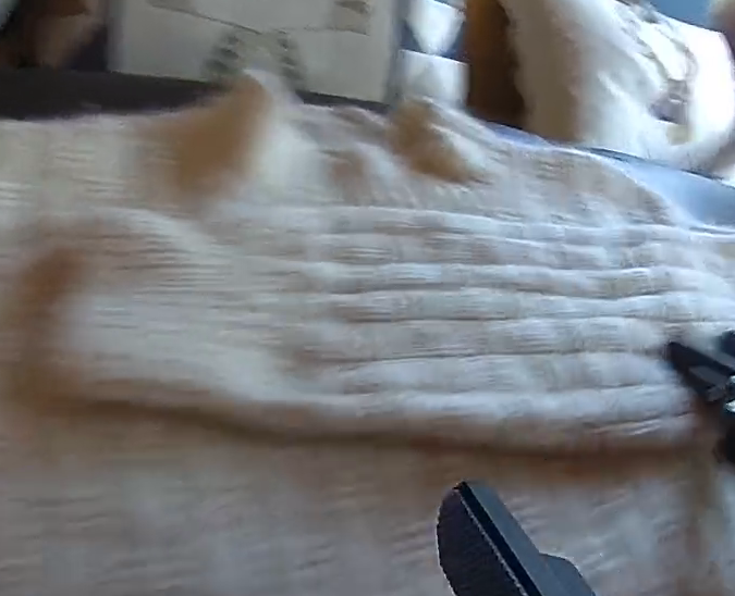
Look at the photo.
Comparing how far the surface at (149, 407) and the surface at (394, 226) are from the camera, the nearer is the surface at (149, 407).
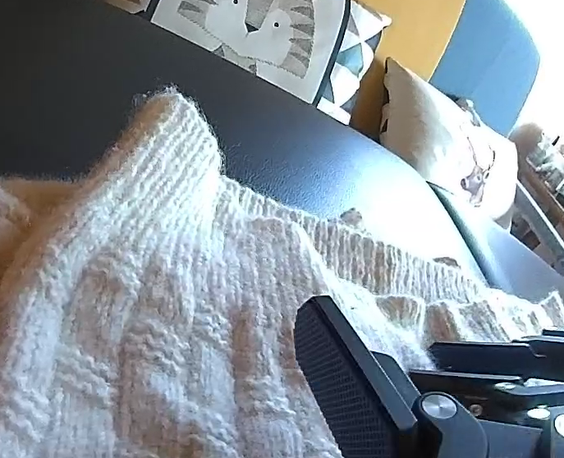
Comparing how far the surface at (147, 277) and the surface at (192, 82) are from the camera, the nearer is the surface at (147, 277).
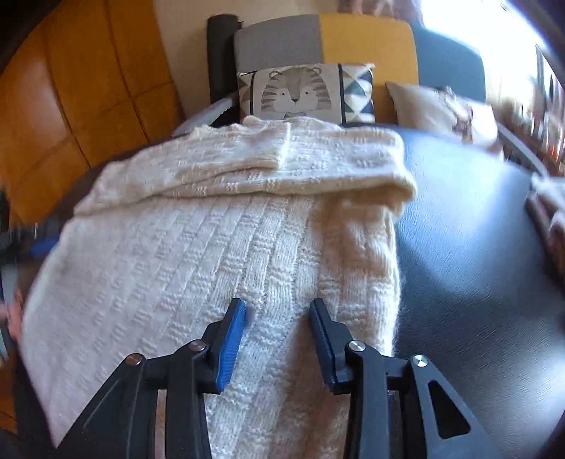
Comparing how far the surface at (298, 152) and the surface at (346, 117) are from the camera, the nearer is the surface at (298, 152).
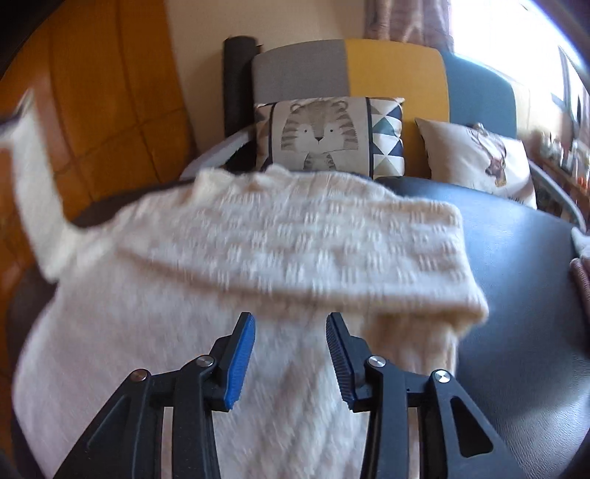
Comparing how far the surface at (399, 263) and the surface at (377, 201) are from the camera, the nearer is the surface at (399, 263).
